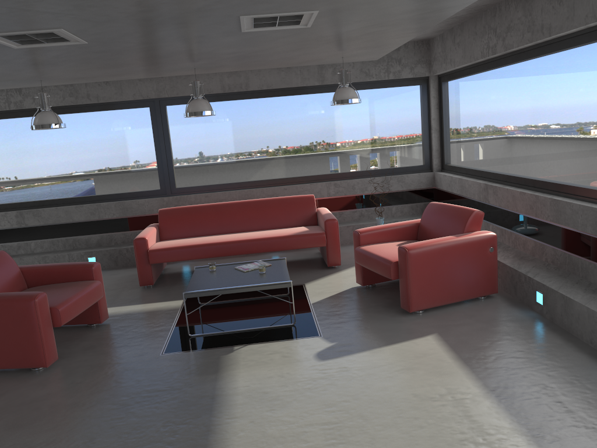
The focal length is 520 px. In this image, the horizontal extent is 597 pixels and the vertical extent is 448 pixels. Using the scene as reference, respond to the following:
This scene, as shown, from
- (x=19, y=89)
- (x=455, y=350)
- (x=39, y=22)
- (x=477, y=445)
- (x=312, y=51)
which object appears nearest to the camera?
(x=477, y=445)

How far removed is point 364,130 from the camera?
8216mm

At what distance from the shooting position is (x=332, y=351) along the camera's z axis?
14.0 feet

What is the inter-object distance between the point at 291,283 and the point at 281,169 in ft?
12.1

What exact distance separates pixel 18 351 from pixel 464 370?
3588 millimetres

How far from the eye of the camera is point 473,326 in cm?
452

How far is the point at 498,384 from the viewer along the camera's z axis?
3537 millimetres

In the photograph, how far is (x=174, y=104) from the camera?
785cm

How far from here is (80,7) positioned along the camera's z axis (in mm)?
3062

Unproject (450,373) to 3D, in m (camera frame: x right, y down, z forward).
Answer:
(1.10, 1.08, 3.74)

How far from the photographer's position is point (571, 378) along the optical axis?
11.6 ft

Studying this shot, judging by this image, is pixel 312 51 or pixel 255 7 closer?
pixel 255 7

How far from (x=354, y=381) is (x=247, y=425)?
0.87 metres

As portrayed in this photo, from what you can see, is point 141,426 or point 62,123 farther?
point 62,123

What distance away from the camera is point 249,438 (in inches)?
124

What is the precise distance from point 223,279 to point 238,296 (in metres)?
0.83

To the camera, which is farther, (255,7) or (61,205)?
(61,205)

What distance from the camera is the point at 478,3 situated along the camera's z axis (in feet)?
18.3

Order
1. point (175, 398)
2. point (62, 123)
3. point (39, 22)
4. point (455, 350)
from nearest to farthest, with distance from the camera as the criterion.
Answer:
point (39, 22), point (175, 398), point (455, 350), point (62, 123)

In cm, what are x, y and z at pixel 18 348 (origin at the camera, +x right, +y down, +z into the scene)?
(-233, 104, 431)

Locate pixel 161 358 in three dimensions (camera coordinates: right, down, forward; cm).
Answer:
(-117, 115, 442)

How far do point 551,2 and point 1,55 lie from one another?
4.83 metres

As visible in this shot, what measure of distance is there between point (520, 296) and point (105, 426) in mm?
3834
